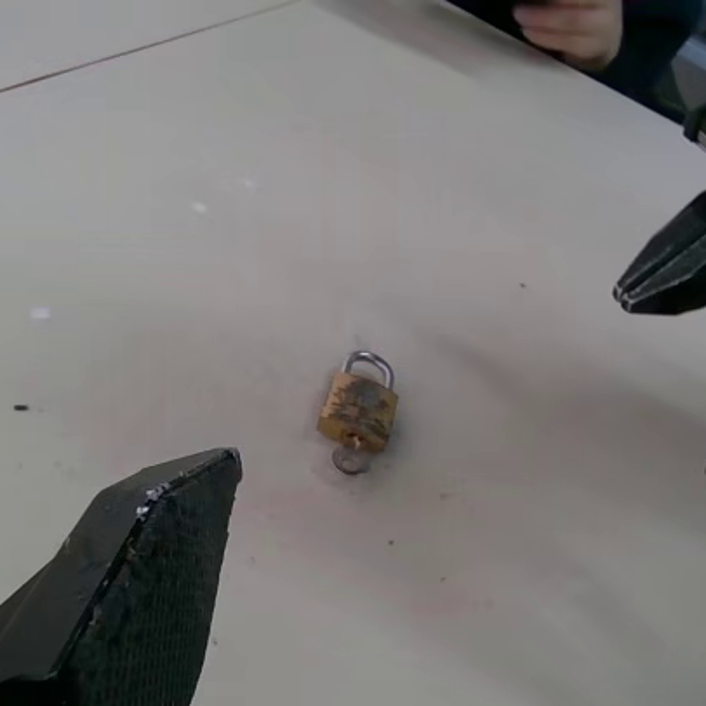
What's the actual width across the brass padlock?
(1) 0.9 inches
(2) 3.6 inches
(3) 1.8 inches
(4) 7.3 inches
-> (1) 0.9 inches
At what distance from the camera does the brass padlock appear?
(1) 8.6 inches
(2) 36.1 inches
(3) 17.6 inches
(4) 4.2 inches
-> (1) 8.6 inches
